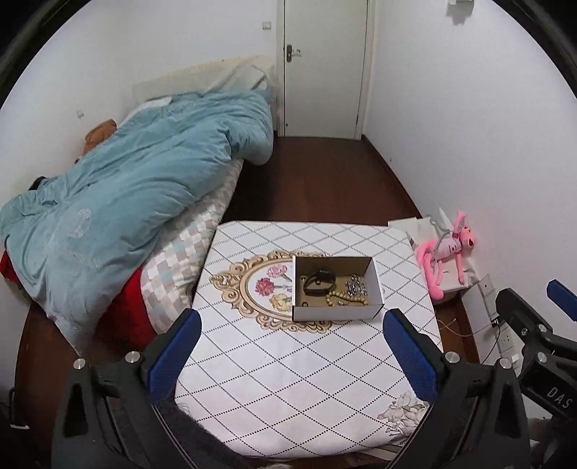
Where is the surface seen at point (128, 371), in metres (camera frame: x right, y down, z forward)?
(-0.059, 0.046, 0.055)

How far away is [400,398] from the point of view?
316mm

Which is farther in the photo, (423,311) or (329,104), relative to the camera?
(329,104)

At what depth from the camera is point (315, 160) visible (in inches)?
71.59

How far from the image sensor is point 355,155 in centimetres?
194.3

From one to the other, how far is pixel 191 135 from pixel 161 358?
78.8 centimetres

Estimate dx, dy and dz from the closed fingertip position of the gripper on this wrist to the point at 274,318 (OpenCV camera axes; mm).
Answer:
(-33, 116, 313)

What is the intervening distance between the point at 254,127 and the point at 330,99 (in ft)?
4.253

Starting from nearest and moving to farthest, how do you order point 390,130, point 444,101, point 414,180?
point 444,101
point 414,180
point 390,130

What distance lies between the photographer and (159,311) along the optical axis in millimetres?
436

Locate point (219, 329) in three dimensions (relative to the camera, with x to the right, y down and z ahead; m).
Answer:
(-0.148, 0.174, 0.421)

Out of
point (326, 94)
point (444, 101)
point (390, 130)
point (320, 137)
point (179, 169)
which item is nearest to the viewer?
point (179, 169)

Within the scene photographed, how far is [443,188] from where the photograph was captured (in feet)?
3.149

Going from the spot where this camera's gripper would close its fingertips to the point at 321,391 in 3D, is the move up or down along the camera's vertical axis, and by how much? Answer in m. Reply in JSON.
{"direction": "down", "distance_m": 0.233}

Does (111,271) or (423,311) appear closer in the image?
(111,271)

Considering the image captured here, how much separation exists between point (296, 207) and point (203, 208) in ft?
2.627

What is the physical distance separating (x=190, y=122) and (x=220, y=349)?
3.800ft

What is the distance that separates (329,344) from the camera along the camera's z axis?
404 mm

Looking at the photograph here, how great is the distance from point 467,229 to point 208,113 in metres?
1.508

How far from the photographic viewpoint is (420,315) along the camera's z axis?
17.14 inches

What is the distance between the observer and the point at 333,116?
2028 mm

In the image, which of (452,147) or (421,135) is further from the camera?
(421,135)

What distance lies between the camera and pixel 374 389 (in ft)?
1.102

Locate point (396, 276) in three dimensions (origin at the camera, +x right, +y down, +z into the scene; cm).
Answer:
(26.6, 8.0, 51.1)

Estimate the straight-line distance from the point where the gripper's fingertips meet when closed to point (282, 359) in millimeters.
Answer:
313

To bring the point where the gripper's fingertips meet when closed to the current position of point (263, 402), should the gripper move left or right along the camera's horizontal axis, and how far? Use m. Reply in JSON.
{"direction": "left", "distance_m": 0.050}

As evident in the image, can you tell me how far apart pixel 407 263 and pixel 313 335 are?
323mm
